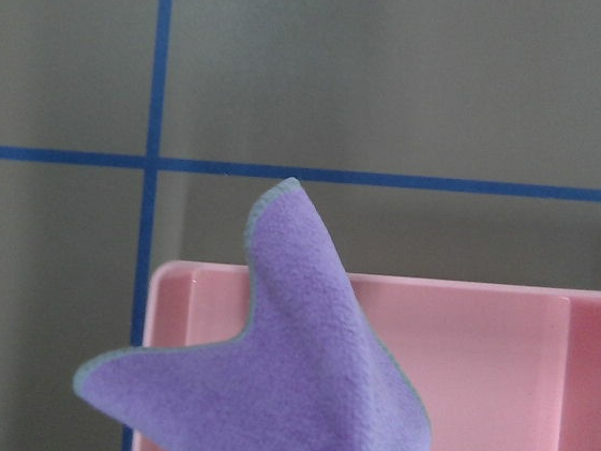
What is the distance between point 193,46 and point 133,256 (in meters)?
0.165

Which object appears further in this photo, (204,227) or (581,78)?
(581,78)

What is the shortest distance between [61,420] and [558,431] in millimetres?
383

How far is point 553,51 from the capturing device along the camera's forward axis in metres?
0.397

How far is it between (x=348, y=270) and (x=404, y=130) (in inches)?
4.60

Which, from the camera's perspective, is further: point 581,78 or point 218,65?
point 581,78

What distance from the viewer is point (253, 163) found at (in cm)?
37.6

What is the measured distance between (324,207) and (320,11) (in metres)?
0.150

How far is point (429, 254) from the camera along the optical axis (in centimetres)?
38.9

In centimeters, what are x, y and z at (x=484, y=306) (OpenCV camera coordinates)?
(14.3, 6.3, 39.0)

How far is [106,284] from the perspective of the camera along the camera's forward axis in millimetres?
368

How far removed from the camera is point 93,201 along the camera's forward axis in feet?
1.202

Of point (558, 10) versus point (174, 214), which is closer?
point (174, 214)

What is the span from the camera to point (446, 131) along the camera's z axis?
15.33 inches

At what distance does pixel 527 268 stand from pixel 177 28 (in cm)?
32.8

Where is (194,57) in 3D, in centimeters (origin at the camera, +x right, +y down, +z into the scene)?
(-8.0, -12.7, 37.2)

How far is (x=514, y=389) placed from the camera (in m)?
0.392

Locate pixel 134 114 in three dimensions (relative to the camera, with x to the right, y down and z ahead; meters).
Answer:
(-0.125, -0.084, 0.368)

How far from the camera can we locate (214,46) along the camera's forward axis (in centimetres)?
37.3

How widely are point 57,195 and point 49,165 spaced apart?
0.023m

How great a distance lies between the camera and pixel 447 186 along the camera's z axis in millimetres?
390
